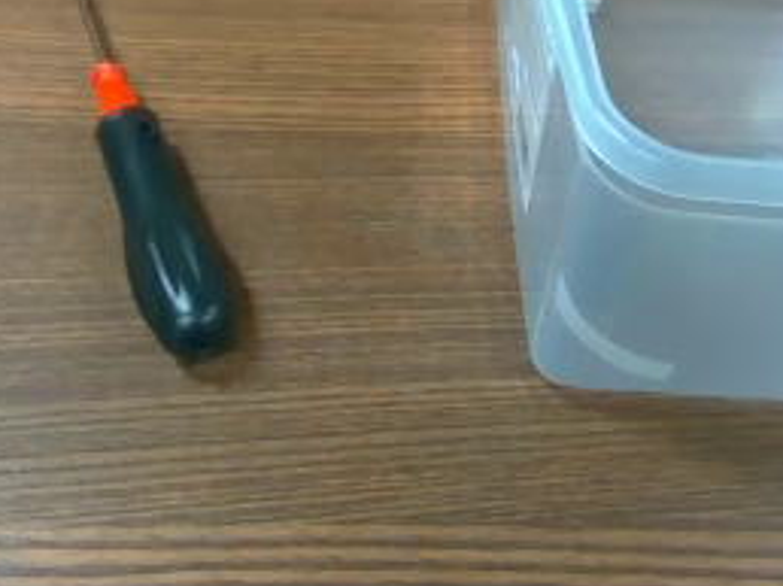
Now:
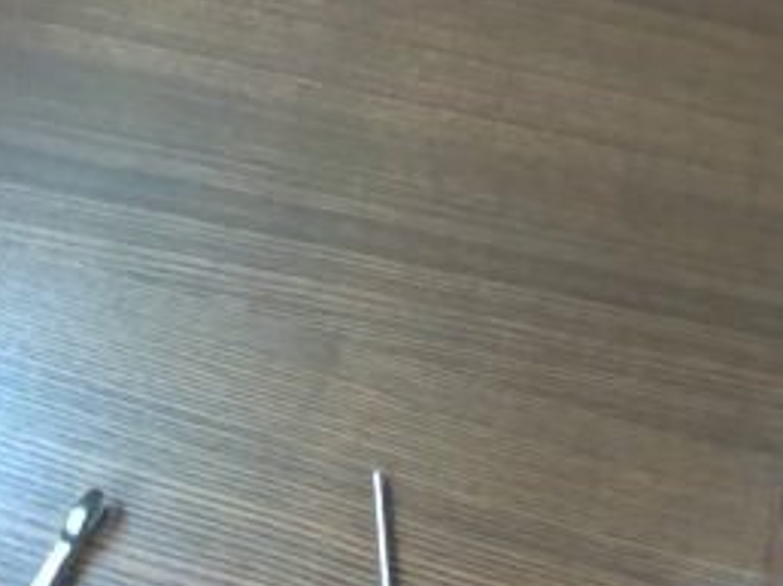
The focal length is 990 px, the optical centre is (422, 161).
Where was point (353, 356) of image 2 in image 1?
out of view
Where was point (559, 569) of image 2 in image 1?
[278, 23]
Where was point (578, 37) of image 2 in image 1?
out of view
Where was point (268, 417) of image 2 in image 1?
out of view
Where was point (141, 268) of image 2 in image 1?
out of view
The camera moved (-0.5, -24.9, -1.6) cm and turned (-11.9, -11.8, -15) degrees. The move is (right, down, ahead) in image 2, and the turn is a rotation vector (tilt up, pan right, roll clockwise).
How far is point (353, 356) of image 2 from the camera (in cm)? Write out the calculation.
Same point in image 1: out of view, so can't triangulate
Depth ~ 35.3 cm
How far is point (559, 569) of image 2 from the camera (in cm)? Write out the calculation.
Same point in image 1: (278, 23)
Lens distortion: small
Corrected for the turn = (278, 23) rotated by (11.9, 11.8, 15) degrees = (550, -201)
Disparity in y = -201 - 569 = -770 px
Pixels from centre = -201 - 161 = -362 px
Depth = (focal length * move down - pixels from centre * move ahead) / disparity = (990 * (-24.9) - (-362) * (-1.6)) / (-770) = (-24651 - 579.2) / (-770) = -25230.2 / (-770) = 32.8 cm
